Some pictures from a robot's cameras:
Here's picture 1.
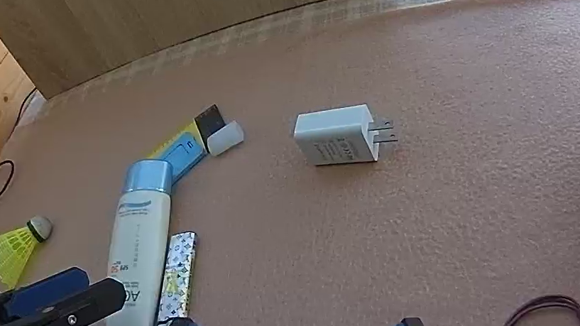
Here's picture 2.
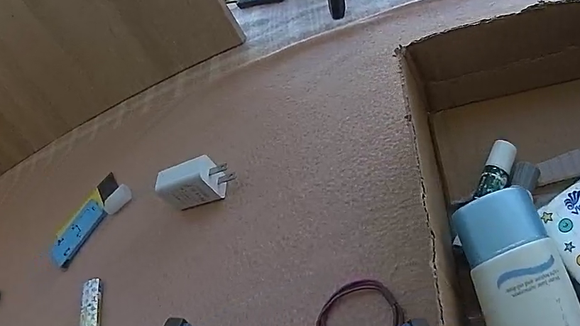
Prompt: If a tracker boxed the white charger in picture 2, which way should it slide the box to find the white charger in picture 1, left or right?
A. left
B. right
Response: B. right

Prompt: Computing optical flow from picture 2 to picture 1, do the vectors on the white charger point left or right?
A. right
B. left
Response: A. right

